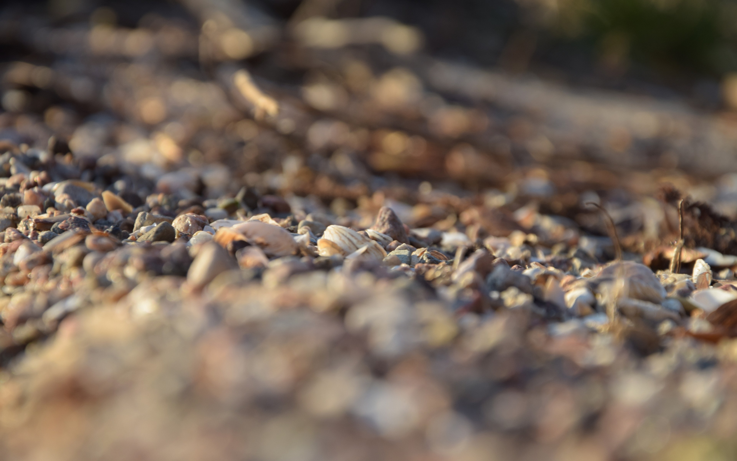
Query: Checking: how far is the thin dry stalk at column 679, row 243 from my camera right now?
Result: 11.0 inches
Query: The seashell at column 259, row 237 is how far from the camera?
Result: 9.9 inches
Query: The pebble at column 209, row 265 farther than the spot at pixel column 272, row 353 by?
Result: 1.3 inches
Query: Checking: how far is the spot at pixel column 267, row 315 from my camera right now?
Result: 7.8 inches
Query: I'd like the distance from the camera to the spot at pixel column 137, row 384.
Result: 7.3 inches
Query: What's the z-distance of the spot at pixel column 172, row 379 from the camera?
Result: 7.2 inches
